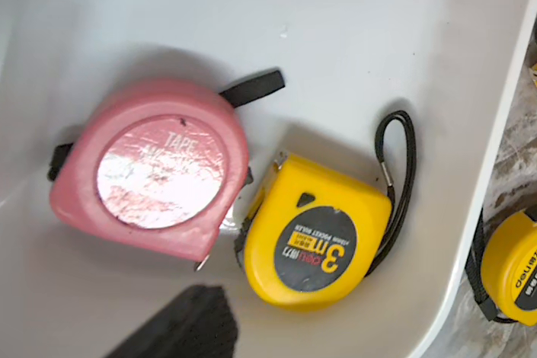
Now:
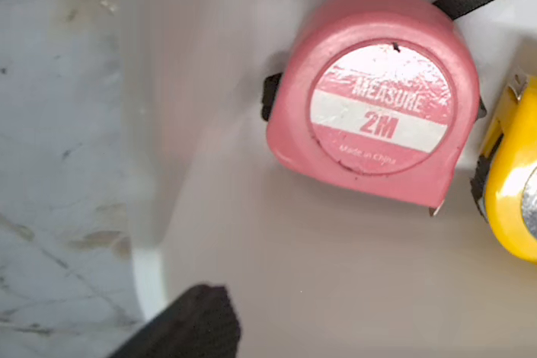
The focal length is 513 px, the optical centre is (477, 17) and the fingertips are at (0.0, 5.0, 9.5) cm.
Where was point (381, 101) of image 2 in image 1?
[163, 165]
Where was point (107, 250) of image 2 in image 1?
out of view
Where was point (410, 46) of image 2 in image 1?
[195, 121]
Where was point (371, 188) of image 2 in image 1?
[143, 242]
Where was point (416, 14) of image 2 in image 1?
[203, 98]
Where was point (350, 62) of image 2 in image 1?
[140, 133]
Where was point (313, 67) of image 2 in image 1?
[107, 134]
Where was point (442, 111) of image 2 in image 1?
[214, 176]
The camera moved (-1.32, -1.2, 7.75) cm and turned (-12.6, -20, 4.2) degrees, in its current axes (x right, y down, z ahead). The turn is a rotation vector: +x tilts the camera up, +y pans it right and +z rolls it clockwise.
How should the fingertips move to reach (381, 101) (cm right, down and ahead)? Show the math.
Same point in image 1: (163, 165)
Lens distortion: small, but non-square pixels can throw off triangulation
Depth ≈ 14.9 cm
Right of the camera = (x − centre x) × depth ÷ focal length = (381 − 477) × 14.9 ÷ 513 = -2.8 cm
Down from the camera = (y − centre y) × depth ÷ focal length = (101 − 17) × 14.9 ÷ 513 = 2.4 cm
Offset = (right, down, depth) − fingertips = (-2.8, 2.4, 14.9) − (0.0, 5.0, 9.5) = (-2.8, -2.6, 5.4) cm
Would closing now pinch that exact spot? no
